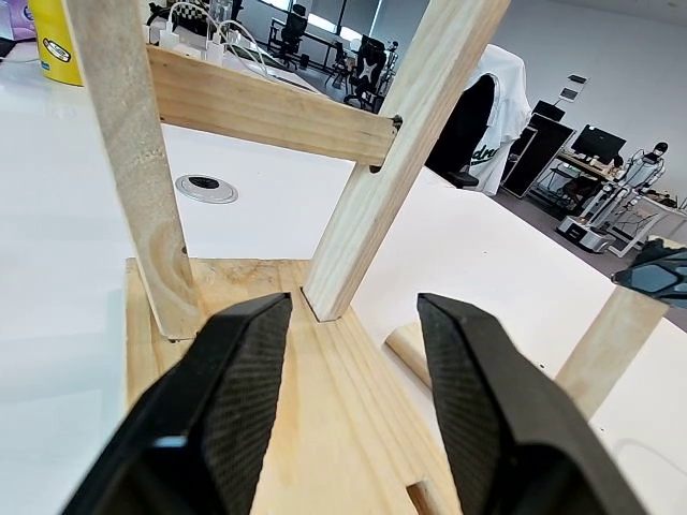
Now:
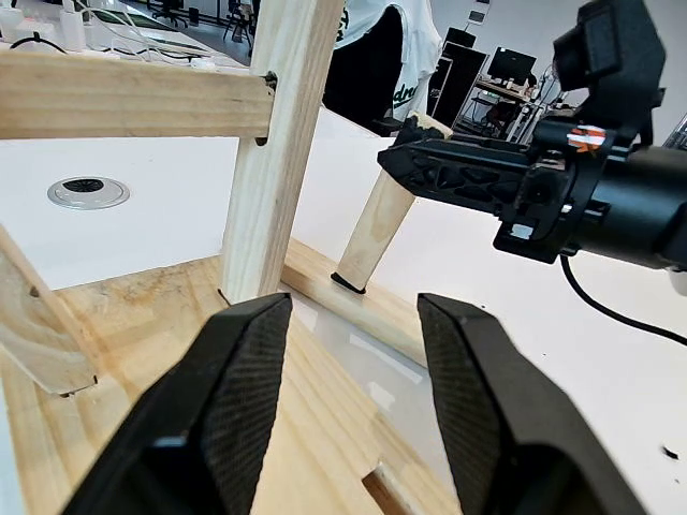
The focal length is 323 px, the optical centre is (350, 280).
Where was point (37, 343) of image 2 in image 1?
[171, 291]
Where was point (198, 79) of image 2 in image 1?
[344, 113]
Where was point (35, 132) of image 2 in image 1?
[225, 130]
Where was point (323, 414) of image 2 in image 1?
[376, 419]
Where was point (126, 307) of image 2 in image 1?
[227, 284]
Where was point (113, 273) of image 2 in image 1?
[215, 256]
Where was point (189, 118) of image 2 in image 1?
[329, 141]
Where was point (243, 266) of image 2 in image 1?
[329, 271]
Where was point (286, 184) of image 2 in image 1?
[386, 207]
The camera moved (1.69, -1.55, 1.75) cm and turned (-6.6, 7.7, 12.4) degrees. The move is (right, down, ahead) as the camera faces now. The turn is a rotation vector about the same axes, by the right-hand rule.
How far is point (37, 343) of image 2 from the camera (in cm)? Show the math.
Match in image 1: (171, 291)
Lens distortion: small
Without the rotation = (171, 291) rotated by (6.6, -7.7, -12.4) degrees = (114, 300)
Parallax in x = 114 − 37 = 77 px
Pixels from centre = 114 − 350 = -236 px
Depth = (focal length × move right − pixels from centre × move ahead) / parallax = (323 × 1.69 − (-236) × 1.75) / 77 = (545.87 − (-413)) / 77 = 958.87 / 77 = 12.5 cm
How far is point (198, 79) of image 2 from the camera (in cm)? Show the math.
Match in image 1: (344, 113)
Lens distortion: small
Without the rotation = (344, 113) rotated by (6.6, -7.7, -12.4) degrees = (255, 70)
Parallax in x = 255 − 198 = 57 px
Pixels from centre = 255 − 350 = -95 px
Depth = (focal length × move right − pixels from centre × move ahead) / parallax = (323 × 1.69 − (-95) × 1.75) / 57 = (545.87 − (-166.25)) / 57 = 712.12 / 57 = 12.5 cm
